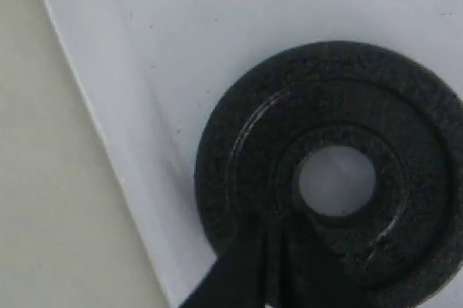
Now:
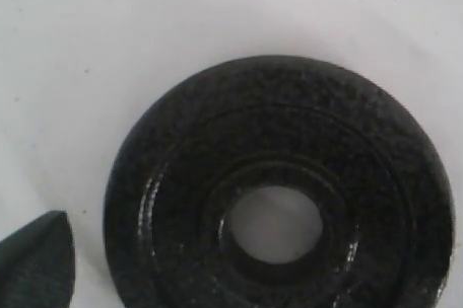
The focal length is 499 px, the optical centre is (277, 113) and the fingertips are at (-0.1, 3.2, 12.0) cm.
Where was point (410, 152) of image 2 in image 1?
out of view
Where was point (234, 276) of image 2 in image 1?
[296, 210]
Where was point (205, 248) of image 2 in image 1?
[280, 182]
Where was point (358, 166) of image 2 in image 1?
[419, 150]
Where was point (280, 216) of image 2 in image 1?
[336, 177]
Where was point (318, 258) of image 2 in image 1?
[365, 216]
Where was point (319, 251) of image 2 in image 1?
[368, 210]
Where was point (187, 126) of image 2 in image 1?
[294, 80]
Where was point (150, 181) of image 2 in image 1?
[251, 117]
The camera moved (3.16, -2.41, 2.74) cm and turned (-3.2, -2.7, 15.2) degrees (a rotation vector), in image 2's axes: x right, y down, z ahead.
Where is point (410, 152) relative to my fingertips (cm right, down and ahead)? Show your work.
In image 1: out of view, so can't triangulate
Depth by eye ~ 12.5 cm
Right of the camera = (x - centre x) * depth / focal length = (410 - 277) * 12.5 / 499 = 3.3 cm
Down from the camera = (y - centre y) * depth / focal length = (152 - 113) * 12.5 / 499 = 1.0 cm
From the fingertips = (right, down, depth) - fingertips = (3.3, 1.0, 12.5) - (-0.1, 3.2, 12.0) = (3.4, -2.2, 0.5) cm
Between the fingers? no
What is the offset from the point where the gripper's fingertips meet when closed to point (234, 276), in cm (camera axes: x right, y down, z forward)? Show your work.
In image 1: (296, 210)
Lens distortion: small
Corrected for the turn = (296, 210) rotated by (3.2, 2.7, -15.2) degrees = (340, 171)
Shift in x = 340 - 234 = 106 px
Pixels from centre = 340 - 277 = 63 px
Depth = (focal length * move right - pixels from centre * move ahead) / shift = (499 * 3.16 - 63 * 2.74) / 106 = (1576.84 - 172.62) / 106 = 1404.22 / 106 = 13.2 cm
Right of the camera = (x - centre x) * depth / focal length = (234 - 277) * 13.2 / 499 = -1.1 cm
Down from the camera = (y - centre y) * depth / focal length = (276 - 113) * 13.2 / 499 = 4.3 cm
From the fingertips = (right, down, depth) - fingertips = (-1.1, 4.3, 13.2) - (-0.1, 3.2, 12.0) = (-1.0, 1.1, 1.2) cm
Between the fingers? maybe
